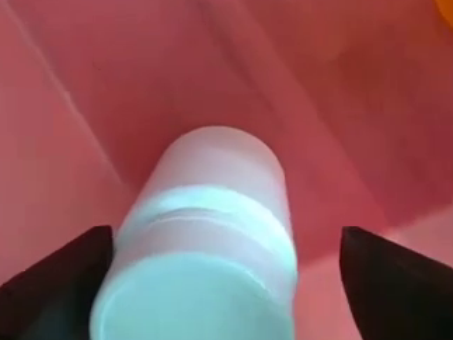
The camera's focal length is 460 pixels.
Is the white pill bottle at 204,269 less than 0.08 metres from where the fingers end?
Yes.
